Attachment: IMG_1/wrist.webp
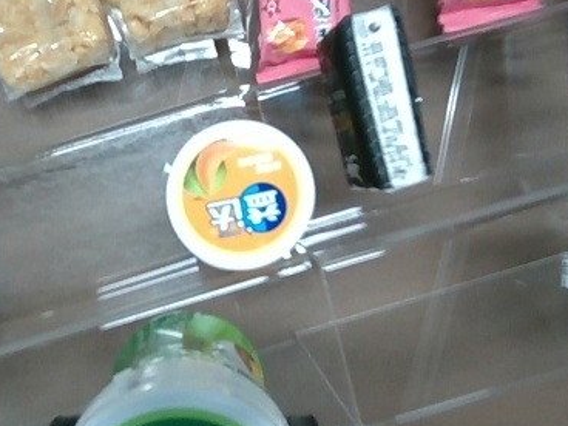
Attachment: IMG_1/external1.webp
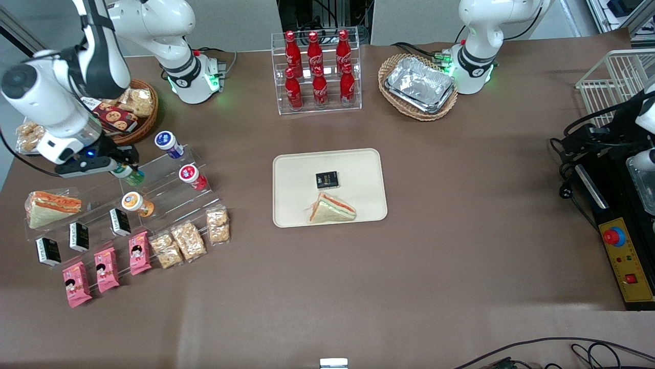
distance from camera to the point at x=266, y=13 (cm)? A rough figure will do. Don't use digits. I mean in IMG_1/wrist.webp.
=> thirty-two centimetres
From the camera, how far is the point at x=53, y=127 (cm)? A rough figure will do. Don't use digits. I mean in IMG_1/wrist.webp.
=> thirty-six centimetres
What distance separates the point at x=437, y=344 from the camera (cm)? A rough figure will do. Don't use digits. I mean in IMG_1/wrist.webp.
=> forty-one centimetres
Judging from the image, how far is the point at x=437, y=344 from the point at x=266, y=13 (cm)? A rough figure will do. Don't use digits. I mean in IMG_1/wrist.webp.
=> twenty-four centimetres
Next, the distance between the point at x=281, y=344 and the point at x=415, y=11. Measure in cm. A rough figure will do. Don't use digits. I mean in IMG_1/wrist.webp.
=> twenty-three centimetres
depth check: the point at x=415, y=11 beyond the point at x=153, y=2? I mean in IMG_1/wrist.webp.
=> yes
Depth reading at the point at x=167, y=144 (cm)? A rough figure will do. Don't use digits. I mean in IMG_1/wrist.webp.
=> thirty-seven centimetres
